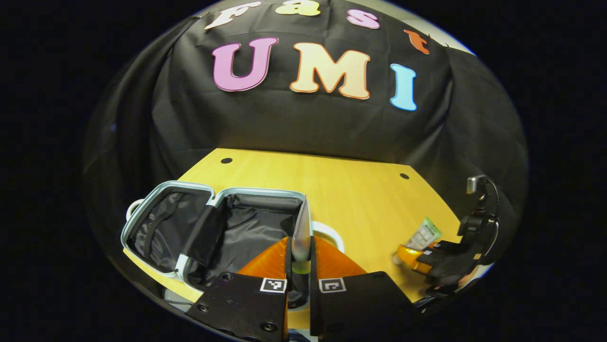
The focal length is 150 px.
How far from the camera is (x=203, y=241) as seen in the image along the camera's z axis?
20.5cm

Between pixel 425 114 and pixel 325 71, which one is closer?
pixel 325 71

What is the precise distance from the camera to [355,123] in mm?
624

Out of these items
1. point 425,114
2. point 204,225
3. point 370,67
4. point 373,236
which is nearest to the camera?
point 204,225

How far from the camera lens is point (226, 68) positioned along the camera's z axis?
1.398 ft

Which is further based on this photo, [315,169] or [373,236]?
[315,169]

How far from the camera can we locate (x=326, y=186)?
1.696 feet

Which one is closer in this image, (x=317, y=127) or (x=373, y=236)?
(x=373, y=236)

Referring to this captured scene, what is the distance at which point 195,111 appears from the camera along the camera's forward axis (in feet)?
1.764

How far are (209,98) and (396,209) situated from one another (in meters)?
0.911

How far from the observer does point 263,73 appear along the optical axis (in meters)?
0.456

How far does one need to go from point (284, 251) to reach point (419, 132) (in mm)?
907

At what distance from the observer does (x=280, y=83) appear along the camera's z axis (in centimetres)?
50.3

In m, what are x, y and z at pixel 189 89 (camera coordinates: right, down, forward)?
(-0.540, -0.457, 0.459)

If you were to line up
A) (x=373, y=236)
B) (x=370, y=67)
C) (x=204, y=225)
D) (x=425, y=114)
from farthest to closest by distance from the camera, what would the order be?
(x=425, y=114) → (x=370, y=67) → (x=373, y=236) → (x=204, y=225)

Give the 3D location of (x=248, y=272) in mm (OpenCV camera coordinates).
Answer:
(-34, 71, 73)

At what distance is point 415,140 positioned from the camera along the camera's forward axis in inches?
26.19

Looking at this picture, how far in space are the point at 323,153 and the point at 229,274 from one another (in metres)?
0.696

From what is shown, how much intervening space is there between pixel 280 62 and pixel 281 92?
0.153m

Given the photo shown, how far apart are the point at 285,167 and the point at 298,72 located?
447mm

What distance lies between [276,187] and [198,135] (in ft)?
1.771

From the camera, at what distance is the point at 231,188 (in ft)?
1.128

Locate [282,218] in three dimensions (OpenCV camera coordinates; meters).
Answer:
(-0.049, 0.123, 0.351)
